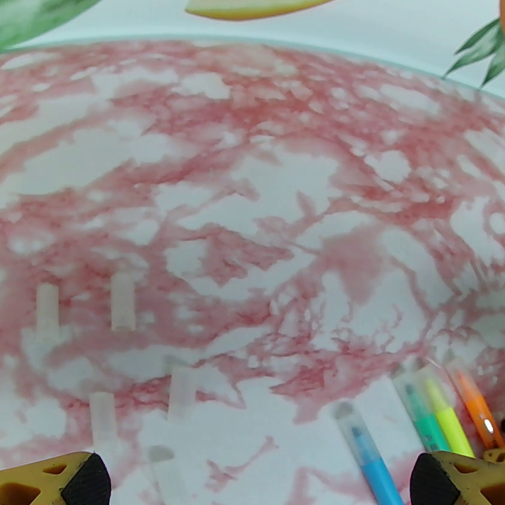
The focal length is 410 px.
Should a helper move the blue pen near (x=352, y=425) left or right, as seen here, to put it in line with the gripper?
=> left
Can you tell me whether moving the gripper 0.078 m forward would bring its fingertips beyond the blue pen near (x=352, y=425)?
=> no
